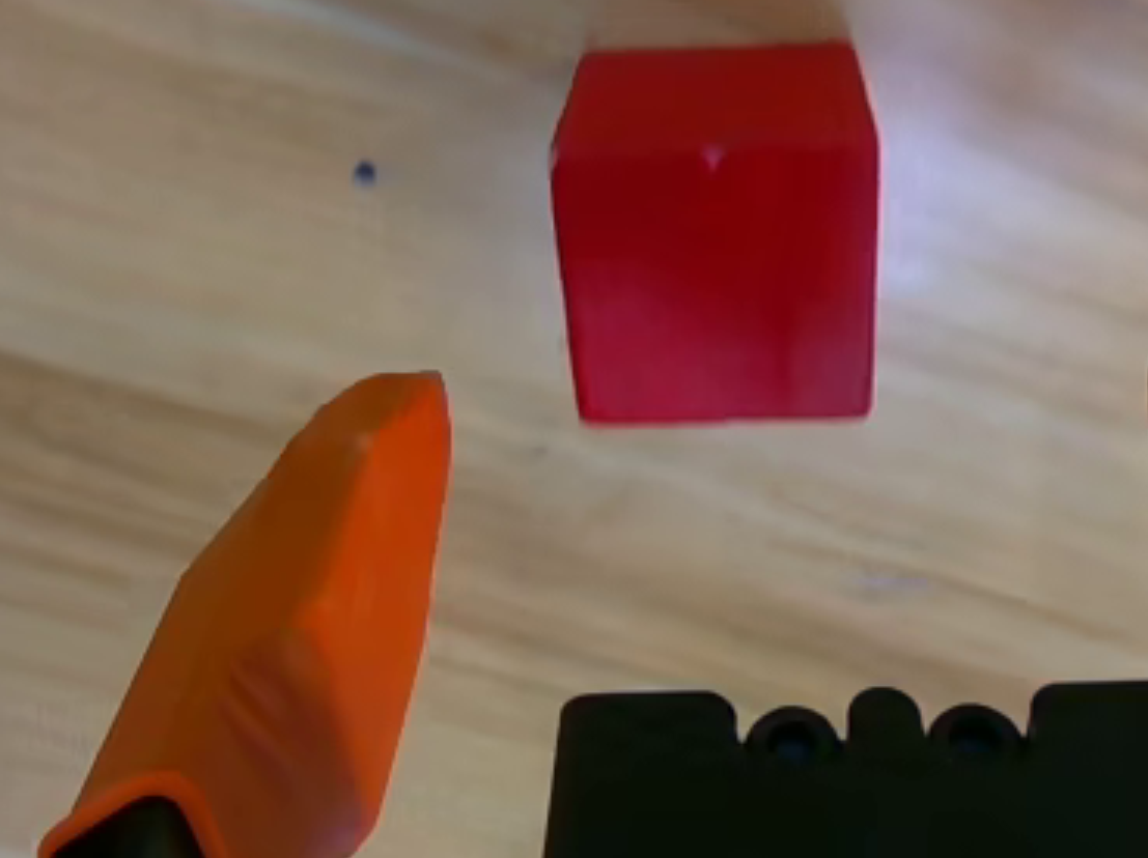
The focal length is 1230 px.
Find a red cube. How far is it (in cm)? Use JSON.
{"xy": [717, 234], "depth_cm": 15.0}
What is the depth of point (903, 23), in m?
0.18
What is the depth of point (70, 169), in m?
0.19
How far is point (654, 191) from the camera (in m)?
0.15
